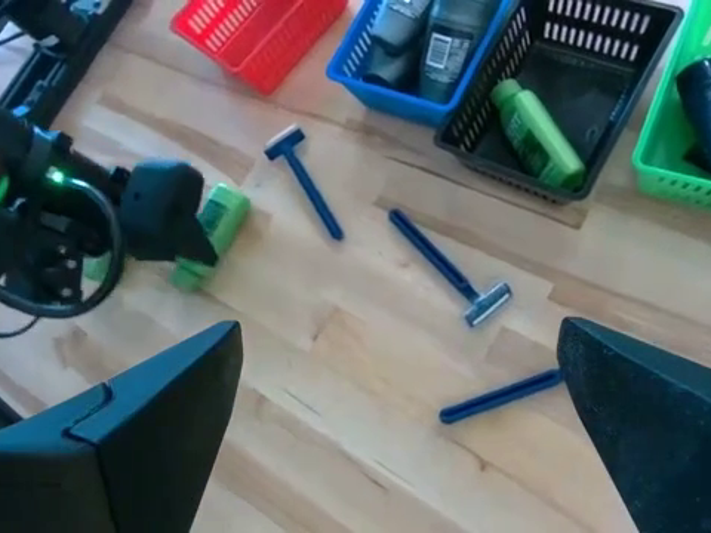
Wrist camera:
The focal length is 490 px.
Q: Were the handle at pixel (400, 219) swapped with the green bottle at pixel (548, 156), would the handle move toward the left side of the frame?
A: no
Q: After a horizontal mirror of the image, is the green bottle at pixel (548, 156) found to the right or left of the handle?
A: left
